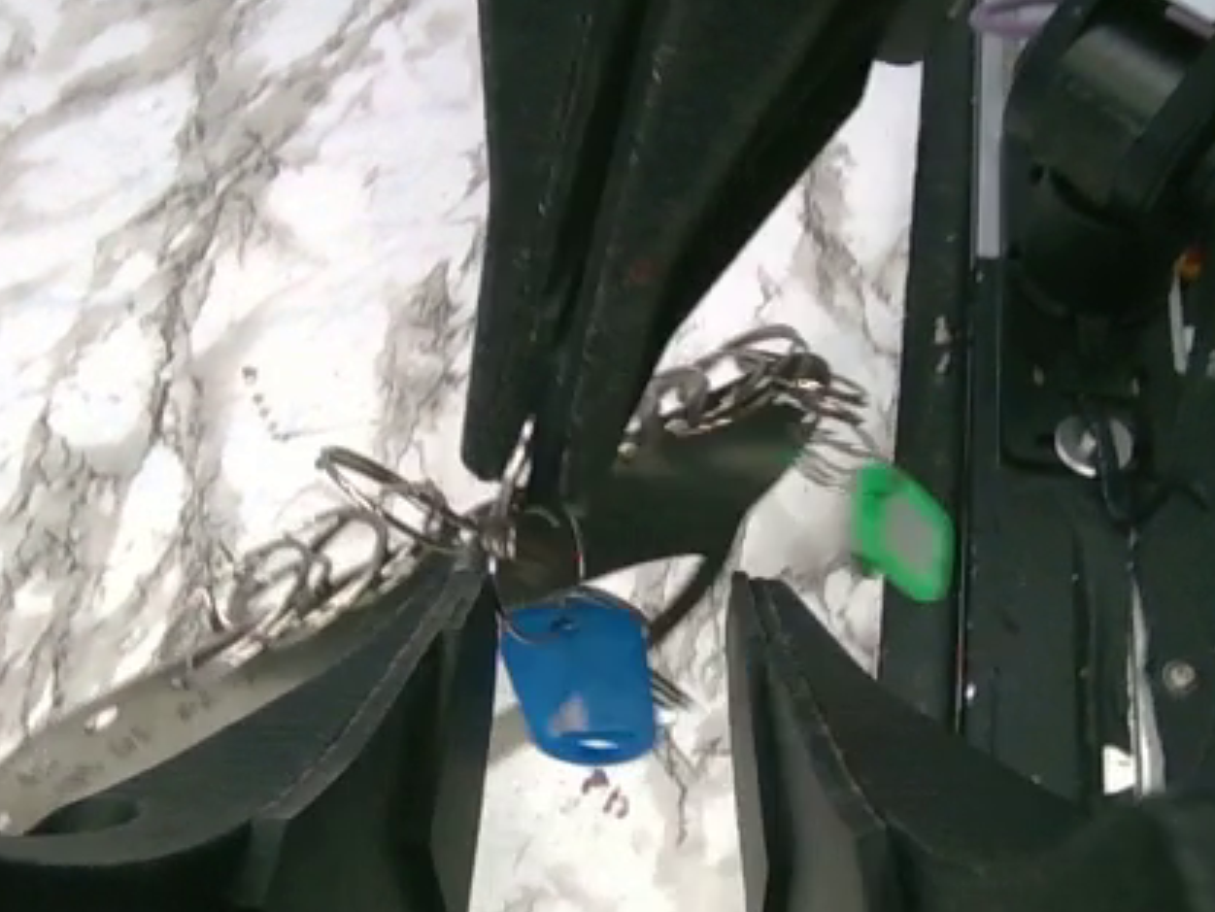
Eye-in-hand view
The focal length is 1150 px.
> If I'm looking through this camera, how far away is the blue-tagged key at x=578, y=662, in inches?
Somewhere near 6.5 inches.
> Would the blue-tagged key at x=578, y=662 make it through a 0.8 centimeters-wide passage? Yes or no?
No
